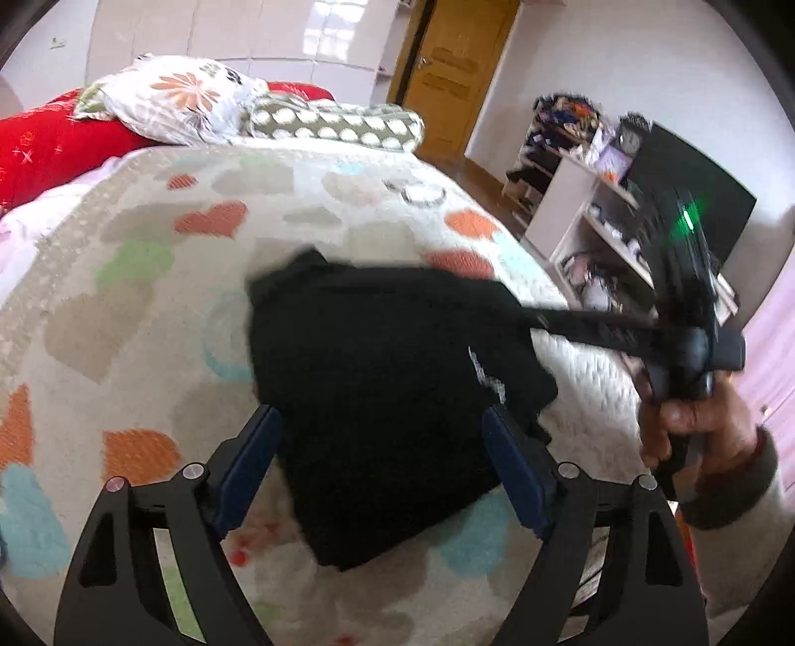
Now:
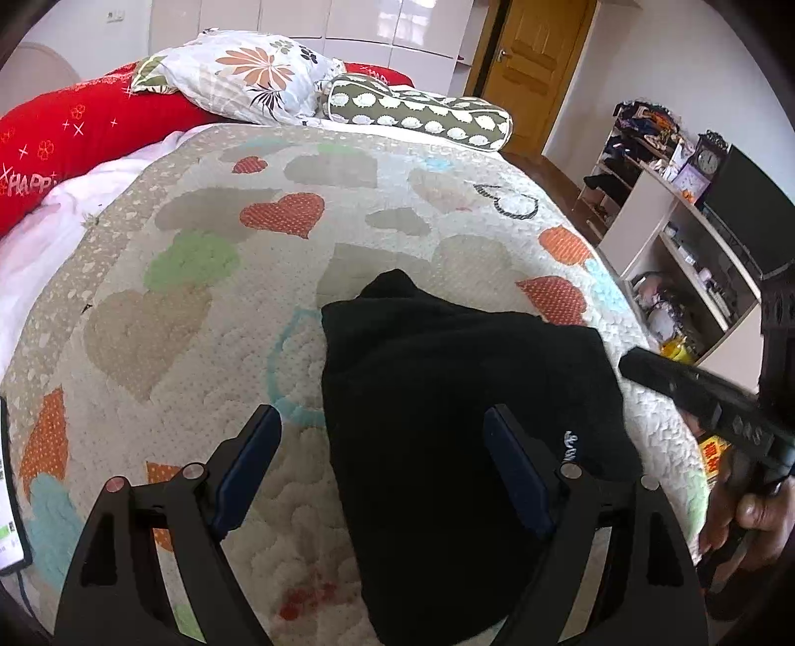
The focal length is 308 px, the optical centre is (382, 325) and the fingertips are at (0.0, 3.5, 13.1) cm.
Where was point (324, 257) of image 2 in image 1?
[248, 250]
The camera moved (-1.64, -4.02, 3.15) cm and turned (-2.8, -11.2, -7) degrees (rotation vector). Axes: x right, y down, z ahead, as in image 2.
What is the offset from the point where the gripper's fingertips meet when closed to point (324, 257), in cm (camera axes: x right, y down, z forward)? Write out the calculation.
Same point in image 1: (248, 250)
Lens distortion: too large to triangulate
Depth ≈ 26.2 cm
Right of the camera ≈ -5.1 cm
Down from the camera ≈ -6.0 cm
From the fingertips = (right, down, depth) − fingertips = (-5.1, -6.0, 26.2) − (0.0, 3.5, 13.1) = (-5.1, -9.5, 13.1) cm
Between the fingers? no
